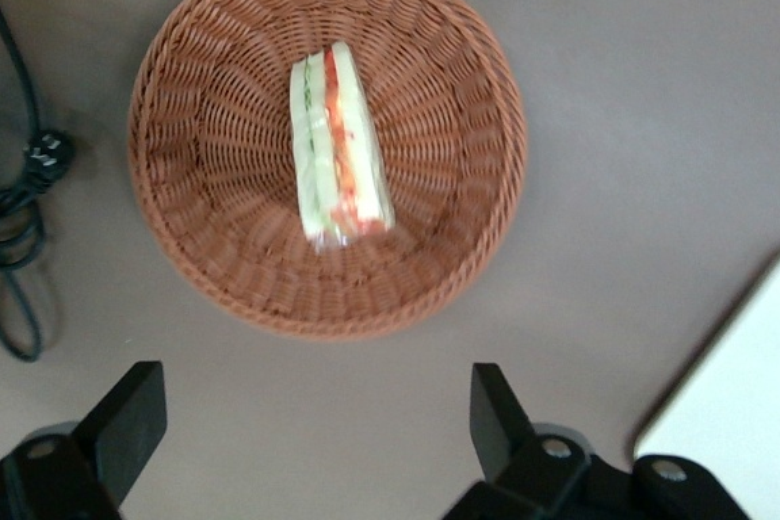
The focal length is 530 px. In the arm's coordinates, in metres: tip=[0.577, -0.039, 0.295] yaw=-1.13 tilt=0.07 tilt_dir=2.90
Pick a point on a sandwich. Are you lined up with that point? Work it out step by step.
Sandwich: pixel (337, 149)
Where the gripper would land: (351, 230)
Error right in the image: about -0.009 m
Error up in the image: about 0.046 m
Image right, in the arm's axes = (cos(yaw), sin(yaw)) = (cos(-1.13), sin(-1.13)) = (0.427, -0.904)
Image up, in the arm's axes = (-sin(yaw), cos(yaw)) = (0.904, 0.427)
Move = error right * image right + error up * image up = -0.009 * (0.427, -0.904) + 0.046 * (0.904, 0.427) = (0.038, 0.028) m
Target = tip + move = (0.577, -0.039) + (0.038, 0.028) = (0.615, -0.011) m
Distance to move = sqrt(0.038^2 + 0.028^2) = 0.047 m
Lined up (within 0.02 m)? 0.047 >= 0.02, so no
